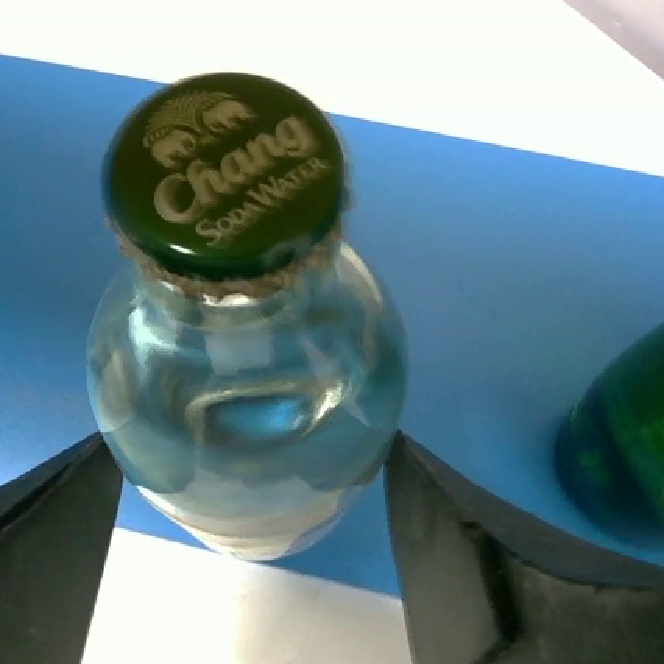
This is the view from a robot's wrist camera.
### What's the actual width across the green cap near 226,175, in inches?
About 1.1 in, judging by the image.

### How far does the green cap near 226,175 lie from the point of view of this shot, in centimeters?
Looks like 6.9 cm.

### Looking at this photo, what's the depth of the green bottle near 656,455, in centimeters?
16.4 cm or so.

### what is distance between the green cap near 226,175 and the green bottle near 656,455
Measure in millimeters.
The distance is about 151 mm.

